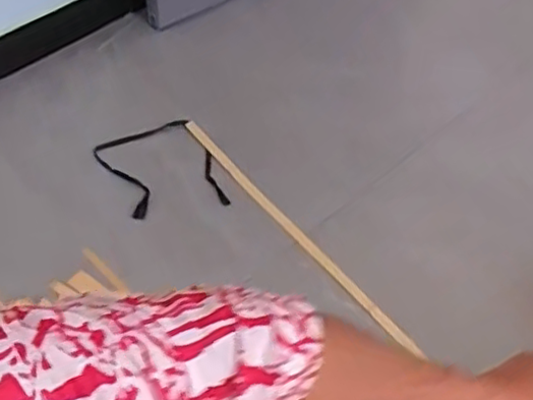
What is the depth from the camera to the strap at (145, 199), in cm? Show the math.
Edge pixels: (92, 150), (230, 204)
Actual size parallel to the image plane ≈ 29.0 cm
Apparent size = √((230 − 92)² + (204 − 150)²) = 148 px
Focal length ≈ 660 px
Distance from the camera = focal length × actual size / apparent size = 660 × 29.0 / 148 = 129.3 cm
